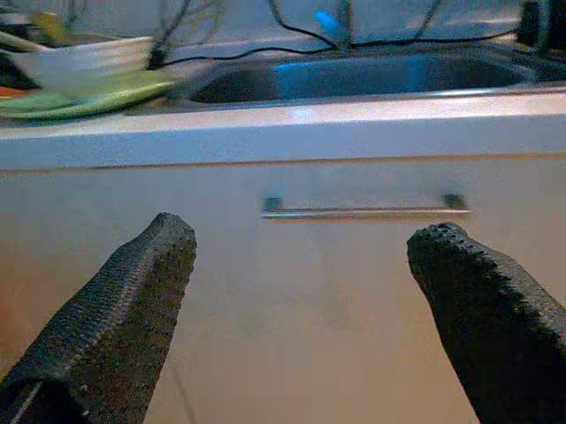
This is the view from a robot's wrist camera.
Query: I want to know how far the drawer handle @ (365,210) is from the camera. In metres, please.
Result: 0.346
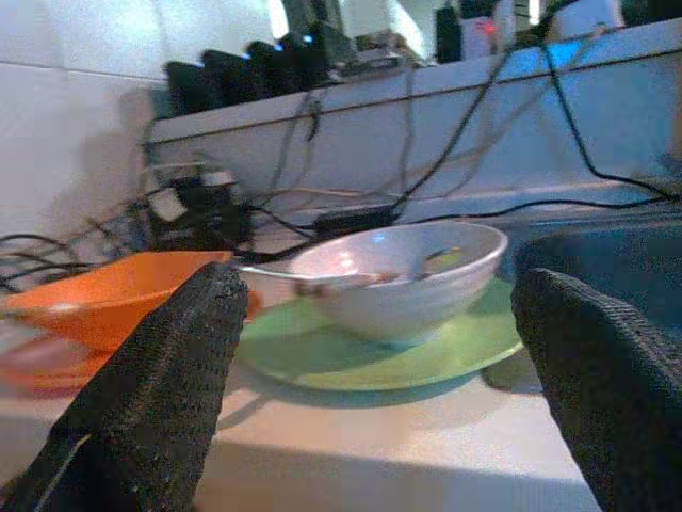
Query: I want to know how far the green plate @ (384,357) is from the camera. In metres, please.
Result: 0.299
